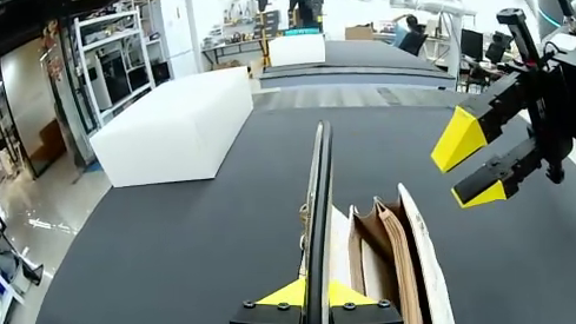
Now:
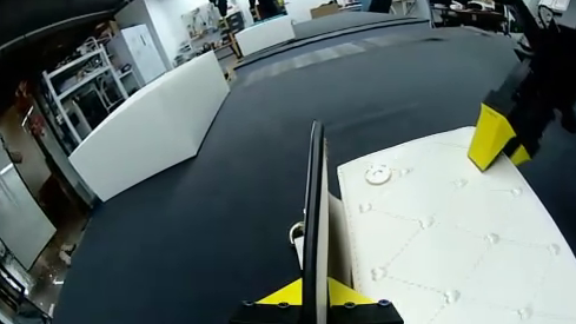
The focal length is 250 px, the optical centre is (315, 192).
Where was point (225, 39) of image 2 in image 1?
[257, 34]
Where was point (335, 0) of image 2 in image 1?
[371, 24]
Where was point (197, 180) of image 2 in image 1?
[212, 205]
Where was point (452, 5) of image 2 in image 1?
[482, 62]
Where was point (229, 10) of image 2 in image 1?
[268, 6]
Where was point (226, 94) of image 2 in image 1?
[249, 113]
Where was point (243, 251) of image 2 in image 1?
[248, 288]
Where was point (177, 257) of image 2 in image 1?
[189, 275]
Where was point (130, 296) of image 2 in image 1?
[139, 296]
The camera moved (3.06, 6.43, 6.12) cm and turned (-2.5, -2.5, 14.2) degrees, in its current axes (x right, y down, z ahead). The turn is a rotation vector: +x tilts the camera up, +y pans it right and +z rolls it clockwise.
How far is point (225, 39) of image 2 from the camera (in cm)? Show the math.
Match in image 1: (257, 34)
Lens distortion: too large to triangulate
Depth by eye ~ 424.0 cm
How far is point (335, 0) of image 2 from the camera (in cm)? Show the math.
Match in image 1: (371, 24)
Lens distortion: too large to triangulate
Depth by eye ~ 399.6 cm
